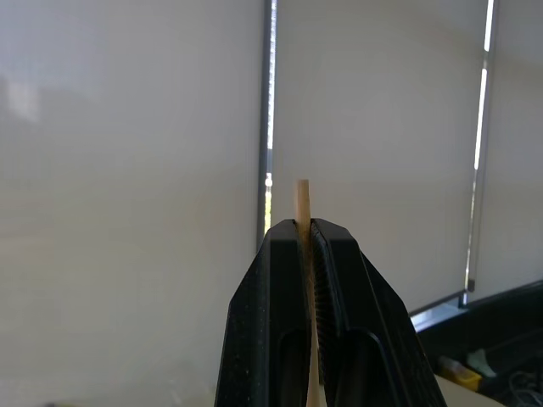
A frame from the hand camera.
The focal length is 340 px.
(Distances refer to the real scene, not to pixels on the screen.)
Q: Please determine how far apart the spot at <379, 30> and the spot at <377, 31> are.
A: 1.1 cm.
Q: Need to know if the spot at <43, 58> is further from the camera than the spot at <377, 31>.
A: No.
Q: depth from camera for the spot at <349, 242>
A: 7.7 cm.
